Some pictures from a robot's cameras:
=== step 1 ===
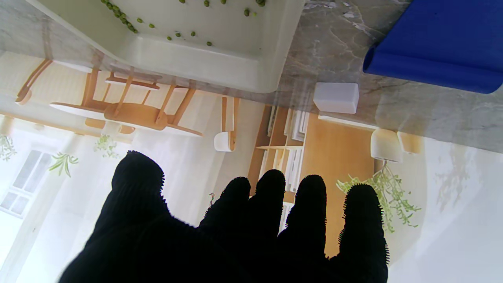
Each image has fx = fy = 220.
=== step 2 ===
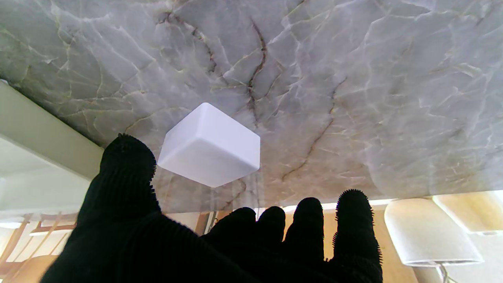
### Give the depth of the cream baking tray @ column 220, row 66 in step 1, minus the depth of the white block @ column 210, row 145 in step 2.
14.7 cm

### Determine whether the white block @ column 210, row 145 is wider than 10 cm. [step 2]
no

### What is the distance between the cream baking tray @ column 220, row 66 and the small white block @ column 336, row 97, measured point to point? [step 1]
roughly 17.1 cm

